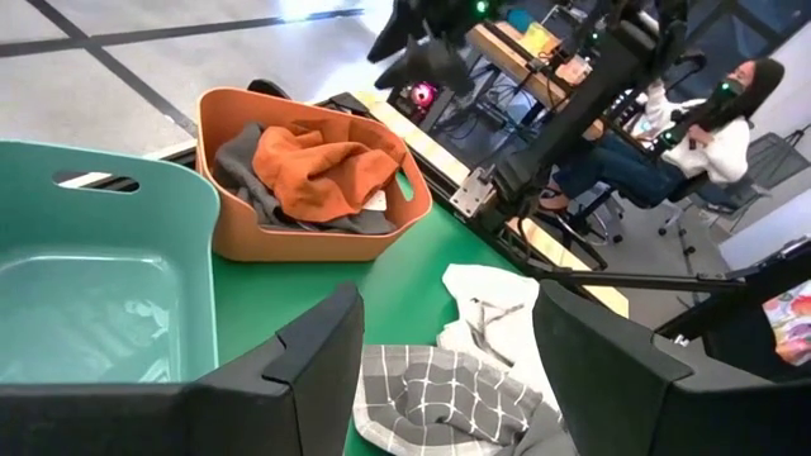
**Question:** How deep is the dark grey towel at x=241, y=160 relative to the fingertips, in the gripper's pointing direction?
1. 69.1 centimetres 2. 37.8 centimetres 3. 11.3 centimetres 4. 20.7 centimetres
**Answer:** 2

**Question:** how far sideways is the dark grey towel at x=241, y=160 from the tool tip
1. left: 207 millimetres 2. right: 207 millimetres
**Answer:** 1

